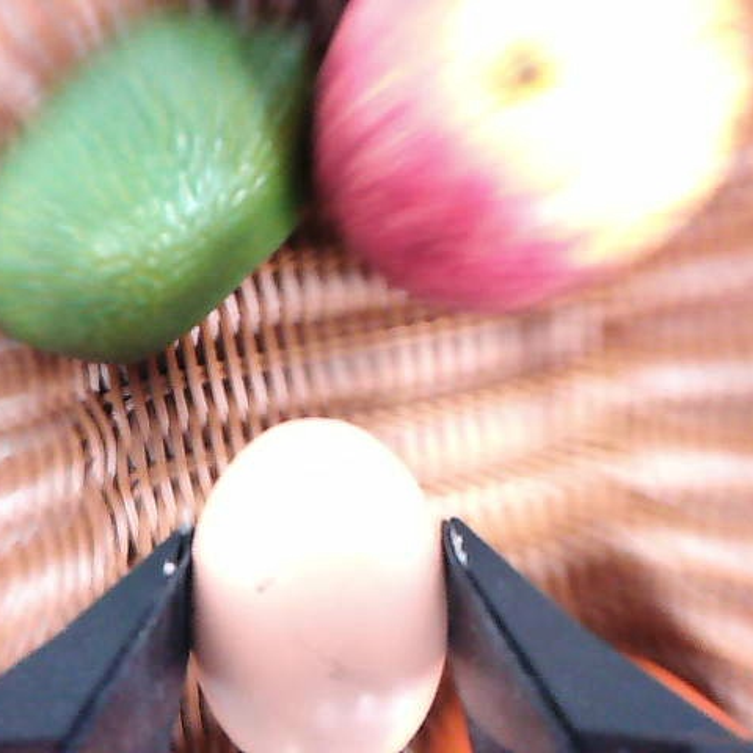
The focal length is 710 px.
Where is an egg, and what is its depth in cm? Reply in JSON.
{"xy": [320, 604], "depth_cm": 9.8}
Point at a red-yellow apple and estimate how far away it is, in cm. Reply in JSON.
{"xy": [512, 148], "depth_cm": 11.6}
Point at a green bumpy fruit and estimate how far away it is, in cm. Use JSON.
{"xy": [145, 189], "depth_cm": 13.5}
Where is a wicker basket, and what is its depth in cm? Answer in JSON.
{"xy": [612, 430], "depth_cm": 18.5}
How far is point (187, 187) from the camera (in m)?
0.137
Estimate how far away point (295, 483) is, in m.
0.106
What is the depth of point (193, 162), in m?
0.136
